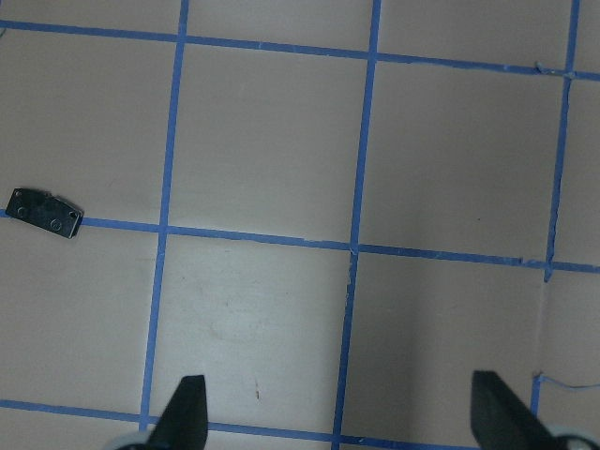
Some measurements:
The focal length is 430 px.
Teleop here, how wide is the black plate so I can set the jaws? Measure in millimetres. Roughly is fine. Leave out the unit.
42
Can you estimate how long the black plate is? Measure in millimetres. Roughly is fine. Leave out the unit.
92
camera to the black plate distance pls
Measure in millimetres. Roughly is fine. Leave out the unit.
534
